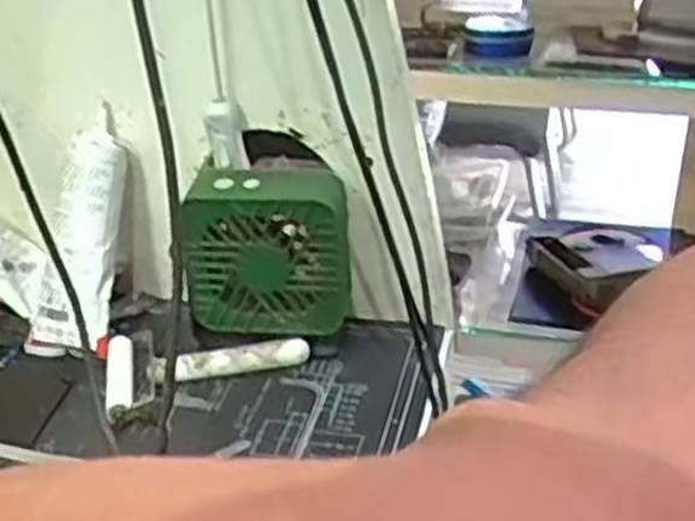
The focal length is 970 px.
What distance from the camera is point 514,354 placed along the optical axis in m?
0.96

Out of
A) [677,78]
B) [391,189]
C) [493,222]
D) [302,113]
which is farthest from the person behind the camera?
[493,222]

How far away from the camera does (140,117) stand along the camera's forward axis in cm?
59.5

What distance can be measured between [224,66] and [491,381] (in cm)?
74.6

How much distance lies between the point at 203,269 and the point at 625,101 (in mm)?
394

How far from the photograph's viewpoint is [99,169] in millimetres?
591

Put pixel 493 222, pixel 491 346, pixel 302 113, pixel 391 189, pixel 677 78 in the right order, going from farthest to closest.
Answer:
pixel 493 222 → pixel 491 346 → pixel 677 78 → pixel 302 113 → pixel 391 189

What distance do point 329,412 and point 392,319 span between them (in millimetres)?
95

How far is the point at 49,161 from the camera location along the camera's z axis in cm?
64.1

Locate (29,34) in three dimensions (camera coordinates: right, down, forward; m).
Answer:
(-0.197, -0.140, 0.598)

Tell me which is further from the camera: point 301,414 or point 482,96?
point 482,96

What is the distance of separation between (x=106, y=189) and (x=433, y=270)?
209 mm

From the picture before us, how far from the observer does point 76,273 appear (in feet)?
1.96

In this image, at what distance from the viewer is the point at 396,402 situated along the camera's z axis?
1.790 ft

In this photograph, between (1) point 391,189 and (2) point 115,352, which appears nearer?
(1) point 391,189

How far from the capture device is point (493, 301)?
3.869ft

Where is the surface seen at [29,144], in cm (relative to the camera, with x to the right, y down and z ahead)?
(-21.1, -7.7, 64.1)

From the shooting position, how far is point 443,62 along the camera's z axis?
2.741 ft

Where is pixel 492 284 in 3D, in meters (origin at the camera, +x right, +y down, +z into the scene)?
(0.173, 0.028, 1.156)

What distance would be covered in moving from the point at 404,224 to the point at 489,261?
0.61 metres

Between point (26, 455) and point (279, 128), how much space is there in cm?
24.0

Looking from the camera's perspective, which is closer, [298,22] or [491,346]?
[298,22]

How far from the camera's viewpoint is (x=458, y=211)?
106.1 cm
